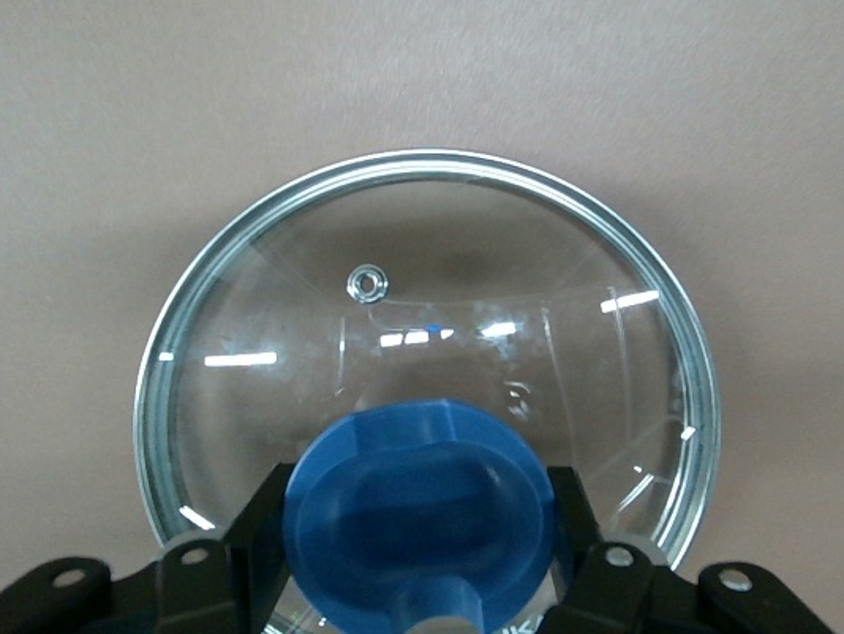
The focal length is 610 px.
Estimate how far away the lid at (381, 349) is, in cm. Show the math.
Physical span ~ 16.7 cm
Edges: (151, 339), (710, 365)
Apparent span = sqrt((710 - 151)**2 + (365 - 339)**2) = 560 px
Distance from the camera = focal length * physical span / apparent span = 610 * 16.7 / 560 = 18.2 cm
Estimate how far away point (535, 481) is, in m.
0.139
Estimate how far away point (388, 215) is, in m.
0.182
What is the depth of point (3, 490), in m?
0.201
